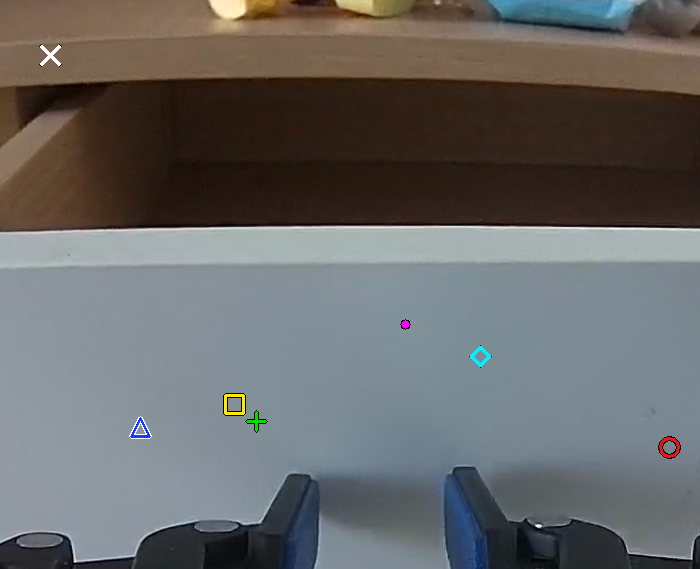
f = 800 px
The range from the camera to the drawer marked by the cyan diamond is 13.2cm.
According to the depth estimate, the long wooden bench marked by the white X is 27.6cm from the camera.
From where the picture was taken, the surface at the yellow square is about 13.6cm away.
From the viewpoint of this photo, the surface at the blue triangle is 13.9cm away.
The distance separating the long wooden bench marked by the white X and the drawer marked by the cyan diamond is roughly 21.9cm.
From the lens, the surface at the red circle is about 14.1cm away.
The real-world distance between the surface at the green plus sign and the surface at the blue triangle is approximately 2.2cm.
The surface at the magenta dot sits 13.0cm from the camera.
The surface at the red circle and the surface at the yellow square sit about 8.0cm from each other.
